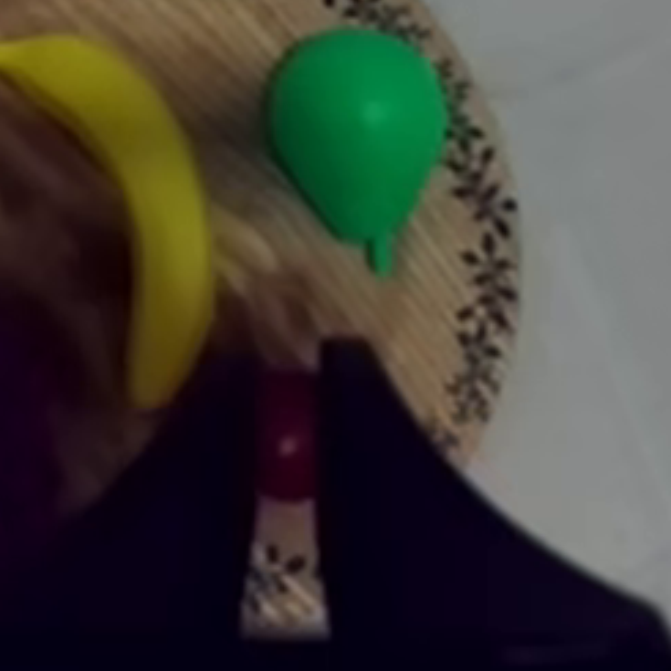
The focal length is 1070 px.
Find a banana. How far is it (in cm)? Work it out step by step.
Location: (64, 69)
Opposite edges: (42, 37), (198, 347)
Size in pixels = √((198 − 42)² + (347 − 37)²) = 347 px
Physical size ≈ 12.4 cm
Distance from the camera = focal length × physical size ÷ size in pixels = 1070 × 12.4 ÷ 347 = 38.2 cm
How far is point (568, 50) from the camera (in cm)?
45.7
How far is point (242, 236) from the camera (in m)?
0.400
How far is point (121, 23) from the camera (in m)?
0.401
